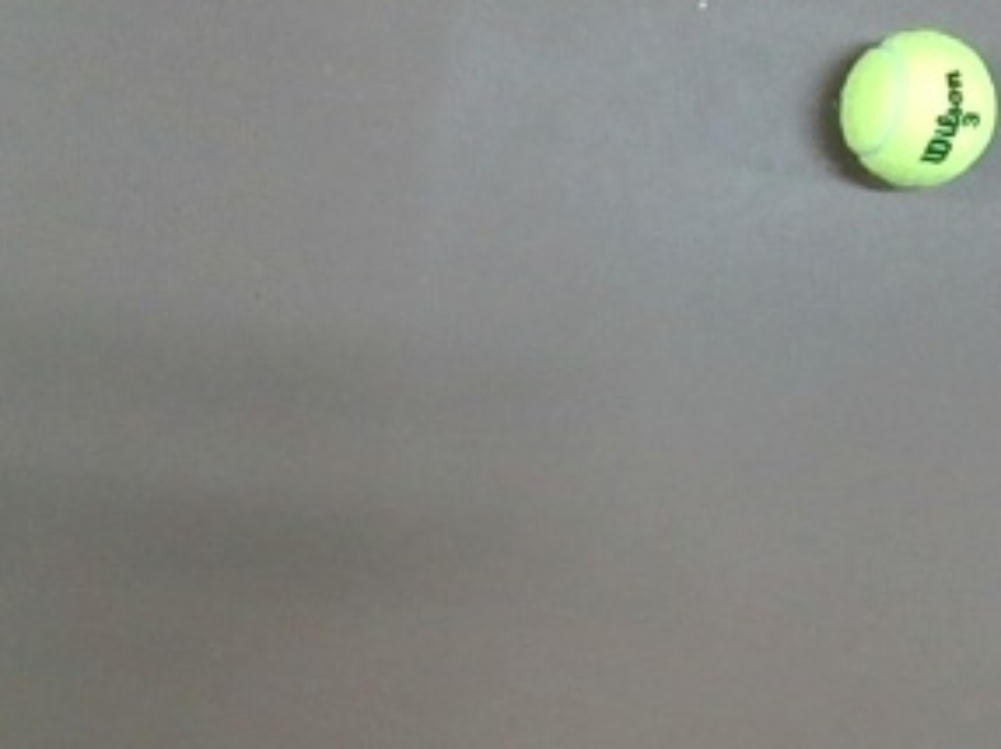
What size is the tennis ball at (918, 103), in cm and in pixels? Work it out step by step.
Real size: about 6.6 cm
Edge pixels: (918, 33), (918, 187)
Size in pixels = 187 - 33 = 154 px
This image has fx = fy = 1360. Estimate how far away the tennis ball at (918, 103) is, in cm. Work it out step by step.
Distance = focal length * real size / size in pixels = 1360 * 6.6 / 154 = 58.3 cm
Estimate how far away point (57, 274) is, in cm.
61.1
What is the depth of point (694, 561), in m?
0.648
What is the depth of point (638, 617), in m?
0.648
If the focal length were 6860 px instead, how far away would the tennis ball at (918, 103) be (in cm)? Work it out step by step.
Distance = focal length * real size / size in pixels = 6860 * 6.6 / 154 = 294.0 cm
